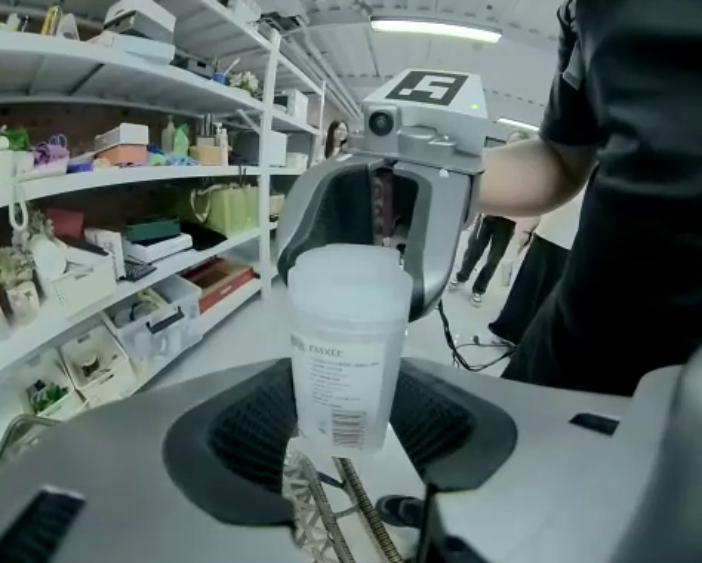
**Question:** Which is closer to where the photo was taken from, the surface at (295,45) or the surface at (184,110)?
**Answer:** surface at (184,110)

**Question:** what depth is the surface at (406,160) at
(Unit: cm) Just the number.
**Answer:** 13.1

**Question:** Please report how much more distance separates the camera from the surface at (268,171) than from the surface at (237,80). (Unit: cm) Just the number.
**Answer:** 45.0

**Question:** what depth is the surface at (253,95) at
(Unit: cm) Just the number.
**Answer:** 109.9

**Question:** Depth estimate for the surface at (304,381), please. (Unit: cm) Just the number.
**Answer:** 9.9

